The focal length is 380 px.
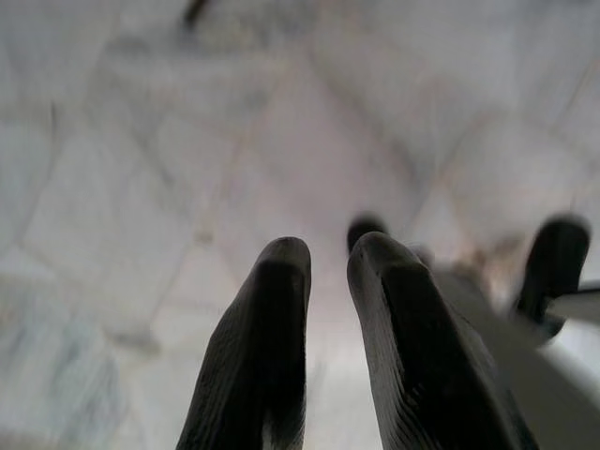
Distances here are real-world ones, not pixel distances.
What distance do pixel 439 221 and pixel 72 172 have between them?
713 mm

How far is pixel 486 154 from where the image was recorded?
60.0 cm

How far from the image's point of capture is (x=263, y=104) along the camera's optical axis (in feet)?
2.12

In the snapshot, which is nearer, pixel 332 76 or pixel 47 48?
pixel 332 76

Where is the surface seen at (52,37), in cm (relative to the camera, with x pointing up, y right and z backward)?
(40.6, -54.4, -82.0)

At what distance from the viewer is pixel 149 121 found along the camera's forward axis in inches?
27.77

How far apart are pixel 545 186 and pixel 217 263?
1.806ft

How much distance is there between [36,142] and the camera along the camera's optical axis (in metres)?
0.80

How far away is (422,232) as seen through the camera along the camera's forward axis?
62.0 centimetres

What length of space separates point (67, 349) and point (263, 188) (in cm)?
52.9

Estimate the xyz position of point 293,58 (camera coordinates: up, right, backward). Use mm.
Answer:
(279, -16, -635)

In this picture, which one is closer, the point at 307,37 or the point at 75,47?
the point at 307,37

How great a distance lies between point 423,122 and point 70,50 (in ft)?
2.44

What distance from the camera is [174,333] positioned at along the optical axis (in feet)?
2.32

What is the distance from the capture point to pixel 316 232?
0.65 metres

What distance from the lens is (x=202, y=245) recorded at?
0.68m

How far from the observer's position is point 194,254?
687mm

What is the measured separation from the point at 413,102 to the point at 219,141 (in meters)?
0.33

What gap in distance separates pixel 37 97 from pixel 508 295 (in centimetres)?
100.1

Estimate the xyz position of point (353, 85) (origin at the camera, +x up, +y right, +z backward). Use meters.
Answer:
(0.228, 0.082, -0.622)

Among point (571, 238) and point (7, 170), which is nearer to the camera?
point (571, 238)
